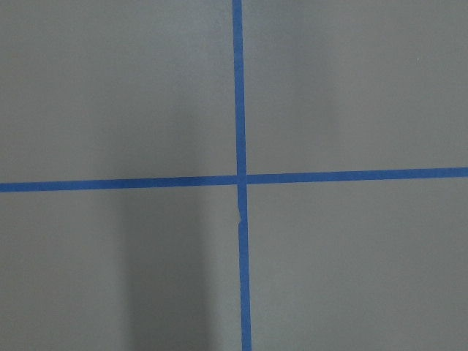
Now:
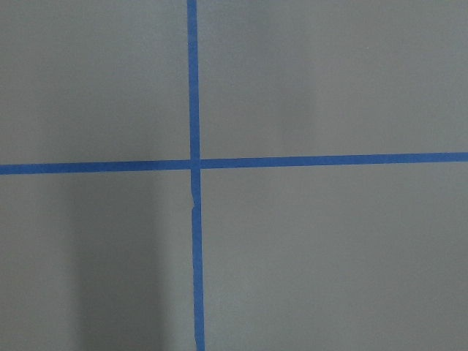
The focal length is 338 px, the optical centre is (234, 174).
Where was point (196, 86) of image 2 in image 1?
[242, 103]
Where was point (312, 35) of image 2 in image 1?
[358, 49]
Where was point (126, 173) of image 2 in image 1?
[175, 189]
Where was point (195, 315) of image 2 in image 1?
[242, 328]
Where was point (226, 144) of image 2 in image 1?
[271, 159]
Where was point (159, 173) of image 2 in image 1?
[206, 189]
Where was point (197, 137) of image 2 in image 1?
[243, 153]
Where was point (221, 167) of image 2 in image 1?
[267, 182]
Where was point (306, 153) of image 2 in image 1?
[352, 168]
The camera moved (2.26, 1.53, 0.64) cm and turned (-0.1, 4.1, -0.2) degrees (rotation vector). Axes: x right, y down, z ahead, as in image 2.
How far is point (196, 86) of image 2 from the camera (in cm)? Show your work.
Same point in image 1: (242, 103)
Lens distortion: small
With the camera's turn undone = (242, 103) rotated by (0.1, -4.1, 0.2) degrees = (218, 102)
Shift in x = 218 - 196 = 22 px
Pixels from centre = 218 - 234 = -16 px
Depth = (focal length * move right - pixels from centre * move ahead) / shift = (338 * 2.26 - (-16) * 0.64) / 22 = (763.88 - (-10.24)) / 22 = 774.12 / 22 = 35.2 cm
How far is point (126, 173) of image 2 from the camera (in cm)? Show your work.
Same point in image 1: (175, 189)
Lens distortion: small
With the camera's turn undone = (175, 189) rotated by (0.1, -4.1, 0.2) degrees = (150, 188)
Shift in x = 150 - 126 = 24 px
Pixels from centre = 150 - 234 = -84 px
Depth = (focal length * move right - pixels from centre * move ahead) / shift = (338 * 2.26 - (-84) * 0.64) / 24 = (763.88 - (-53.76)) / 24 = 817.64 / 24 = 34.1 cm
